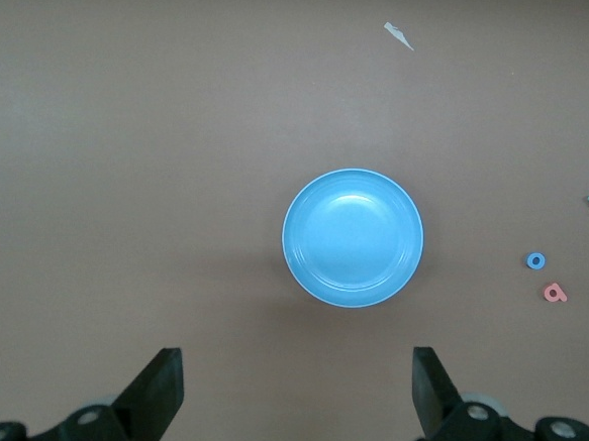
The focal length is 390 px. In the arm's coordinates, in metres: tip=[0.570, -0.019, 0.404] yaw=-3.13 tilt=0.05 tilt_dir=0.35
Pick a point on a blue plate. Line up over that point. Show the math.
Blue plate: at (353, 231)
Spot straight below the gripper: (330, 221)
Error right in the image ≈ 0.033 m
Error up in the image ≈ -0.013 m
Image right, in the arm's axes = (cos(yaw), sin(yaw)) = (cos(-3.13), sin(-3.13)) = (-1.000, -0.012)
Image up, in the arm's axes = (-sin(yaw), cos(yaw)) = (0.012, -1.000)
Move = error right · image right + error up · image up = 0.033 · (-1.000, -0.012) + (-0.013) · (0.012, -1.000) = (-0.033, 0.013) m
New position = tip + move = (0.570, -0.019) + (-0.033, 0.013) = (0.537, -0.006) m
Length of the move = √((-0.033)² + 0.013²) = 0.035 m
Lined up already (within 0.02 m)? 0.035 ≥ 0.02, so no
